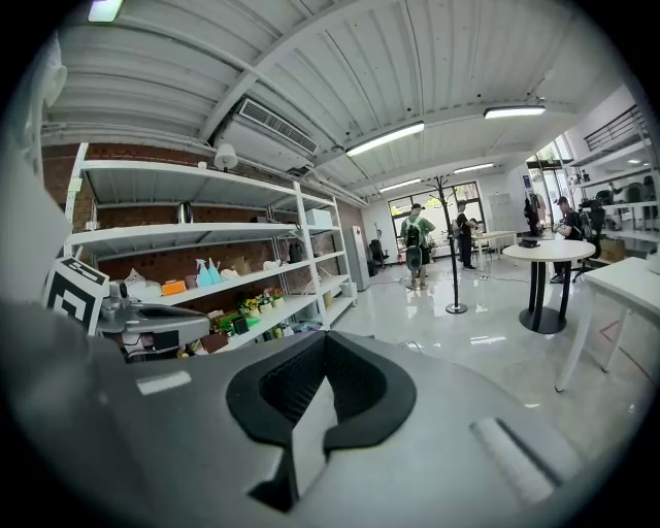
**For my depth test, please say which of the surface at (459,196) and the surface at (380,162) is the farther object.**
The surface at (459,196)

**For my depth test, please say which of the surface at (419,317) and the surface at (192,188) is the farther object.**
The surface at (419,317)

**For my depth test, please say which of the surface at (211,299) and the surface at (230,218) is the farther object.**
The surface at (230,218)

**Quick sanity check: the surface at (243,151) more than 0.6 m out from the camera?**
Yes

